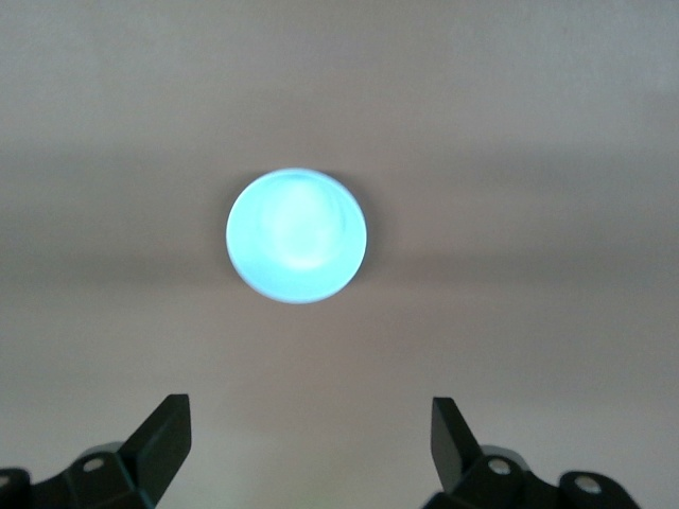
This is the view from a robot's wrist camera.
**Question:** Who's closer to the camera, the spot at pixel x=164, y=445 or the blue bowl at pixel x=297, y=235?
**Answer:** the spot at pixel x=164, y=445

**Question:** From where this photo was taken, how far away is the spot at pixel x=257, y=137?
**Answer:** 36.3 cm

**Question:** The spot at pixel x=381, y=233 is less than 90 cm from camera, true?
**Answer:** yes

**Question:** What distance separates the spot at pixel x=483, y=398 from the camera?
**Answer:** 47.2 cm

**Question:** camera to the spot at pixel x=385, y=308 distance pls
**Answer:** 42.8 cm

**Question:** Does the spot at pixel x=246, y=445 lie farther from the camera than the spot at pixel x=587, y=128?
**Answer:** yes

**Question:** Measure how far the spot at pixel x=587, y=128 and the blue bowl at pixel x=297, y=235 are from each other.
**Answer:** 28.0 cm

